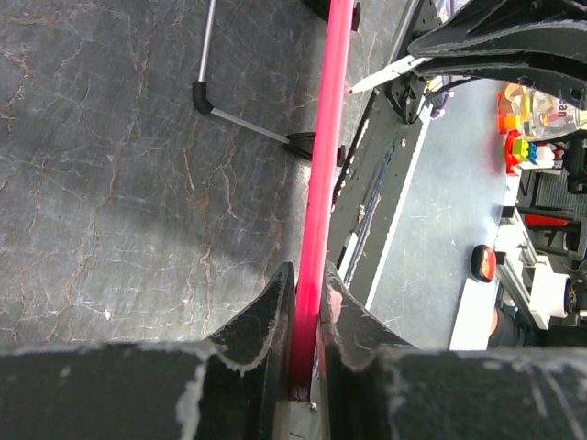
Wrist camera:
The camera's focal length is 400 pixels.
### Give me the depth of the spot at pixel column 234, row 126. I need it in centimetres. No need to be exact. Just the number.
34

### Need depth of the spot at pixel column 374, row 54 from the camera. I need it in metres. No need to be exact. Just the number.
0.49

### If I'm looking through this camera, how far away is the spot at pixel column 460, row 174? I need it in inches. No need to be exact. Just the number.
27

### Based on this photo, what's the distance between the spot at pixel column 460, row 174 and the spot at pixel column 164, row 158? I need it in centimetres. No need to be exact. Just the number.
55

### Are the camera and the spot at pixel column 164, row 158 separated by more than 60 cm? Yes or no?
no

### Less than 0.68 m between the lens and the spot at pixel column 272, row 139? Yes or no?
yes

